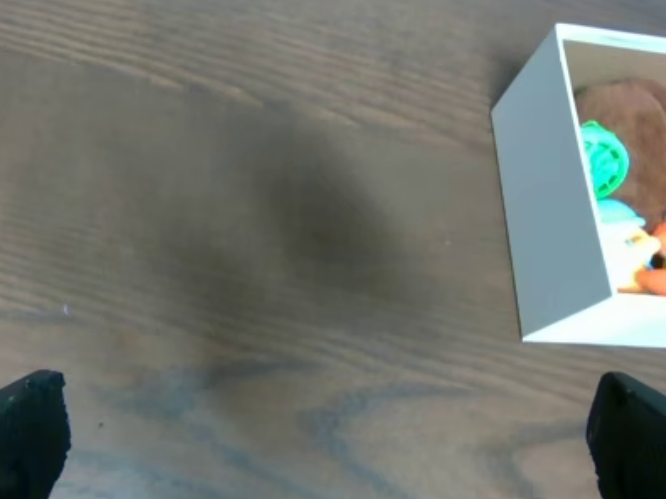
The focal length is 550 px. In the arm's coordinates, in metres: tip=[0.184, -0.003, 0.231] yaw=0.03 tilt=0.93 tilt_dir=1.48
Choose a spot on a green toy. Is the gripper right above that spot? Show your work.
Green toy: pixel (604, 149)
Spot straight below the gripper: (248, 457)
Gap right in the image ≈ 0.206 m
Gap up in the image ≈ 0.178 m
Image right, in the arm's axes = (cos(yaw), sin(yaw)) = (cos(0.03), sin(0.03)) = (1.000, 0.030)
Image up, in the arm's axes = (-sin(yaw), cos(yaw)) = (-0.030, 1.000)
Move = gap right × image right + gap up × image up = 0.206 × (1.000, 0.030) + 0.178 × (-0.030, 1.000) = (0.201, 0.184) m
New position = tip + move = (0.184, -0.003) + (0.201, 0.184) = (0.385, 0.181) m
Length of the move = √(0.201² + 0.184²) = 0.273 m
Lined up (within 0.02 m)? 0.273 ≥ 0.02, so no
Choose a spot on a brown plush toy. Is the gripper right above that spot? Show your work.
Brown plush toy: pixel (638, 108)
Spot straight below the gripper: (248, 457)
Gap right in the image ≈ 0.236 m
Gap up in the image ≈ 0.210 m
Image right, in the arm's axes = (cos(yaw), sin(yaw)) = (cos(0.03), sin(0.03)) = (1.000, 0.030)
Image up, in the arm's axes = (-sin(yaw), cos(yaw)) = (-0.030, 1.000)
Move = gap right × image right + gap up × image up = 0.236 × (1.000, 0.030) + 0.210 × (-0.030, 1.000) = (0.230, 0.217) m
New position = tip + move = (0.184, -0.003) + (0.230, 0.217) = (0.414, 0.214) m
Length of the move = √(0.230² + 0.217²) = 0.316 m
Lined up (within 0.02 m)? 0.316 ≥ 0.02, so no
